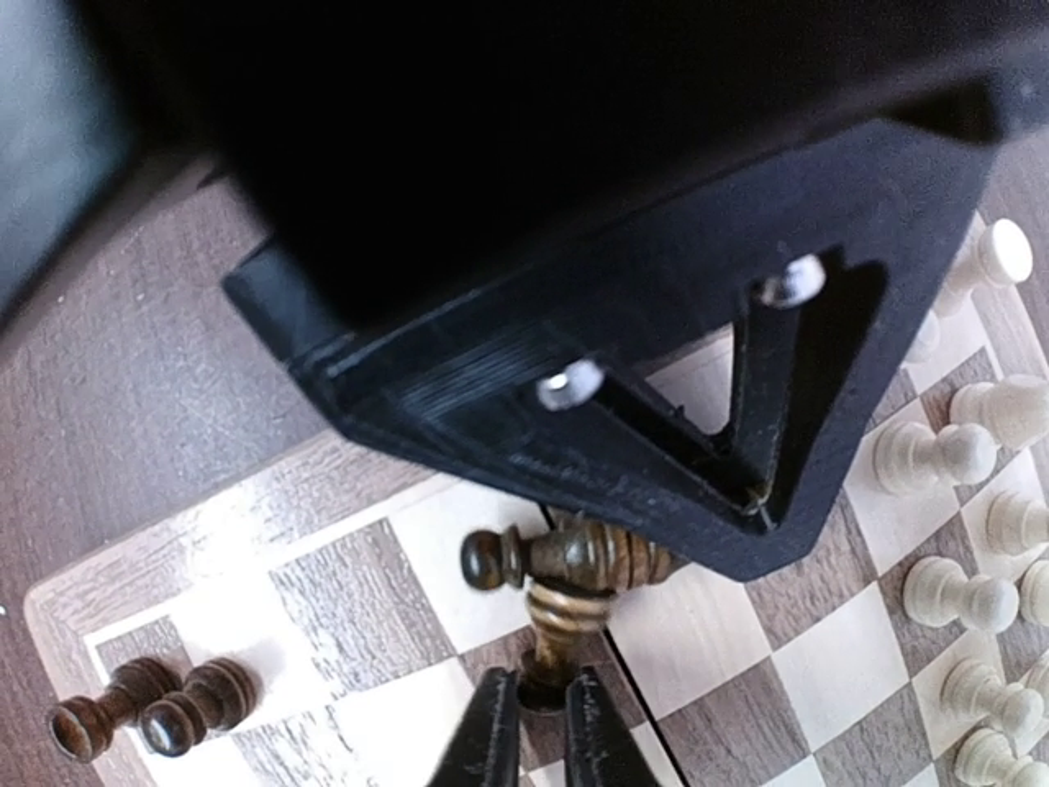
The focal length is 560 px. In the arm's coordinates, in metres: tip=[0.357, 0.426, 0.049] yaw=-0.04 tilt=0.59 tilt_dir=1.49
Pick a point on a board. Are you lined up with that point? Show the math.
Board: at (312, 573)
Spot straight below the gripper: (541, 687)
Error right in the image ≈ -0.045 m
Error up in the image ≈ 0.020 m
Image right, in the arm's axes = (cos(yaw), sin(yaw)) = (cos(-0.04), sin(-0.04)) = (0.999, -0.040)
Image up, in the arm's axes = (-sin(yaw), cos(yaw)) = (0.040, 0.999)
Move = error right × image right + error up × image up = -0.045 × (0.999, -0.040) + 0.020 × (0.040, 0.999) = (-0.044, 0.022) m
New position = tip + move = (0.357, 0.426) + (-0.044, 0.022) = (0.313, 0.448) m
Length of the move = √((-0.044)² + 0.022²) = 0.049 m
Lined up (within 0.02 m)? 0.049 ≥ 0.02, so no
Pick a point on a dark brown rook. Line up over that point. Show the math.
Dark brown rook: at (217, 700)
Spot straight below the gripper: (541, 687)
Error right in the image ≈ -0.065 m
Error up in the image ≈ -0.008 m
Image right, in the arm's axes = (cos(yaw), sin(yaw)) = (cos(-0.04), sin(-0.04)) = (0.999, -0.040)
Image up, in the arm's axes = (-sin(yaw), cos(yaw)) = (0.040, 0.999)
Move = error right × image right + error up × image up = -0.065 × (0.999, -0.040) + (-0.008) × (0.040, 0.999) = (-0.065, -0.005) m
New position = tip + move = (0.357, 0.426) + (-0.065, -0.005) = (0.292, 0.421) m
Length of the move = √((-0.065)² + (-0.005)²) = 0.065 m
Already lined up (within 0.02 m)? 0.065 ≥ 0.02, so no
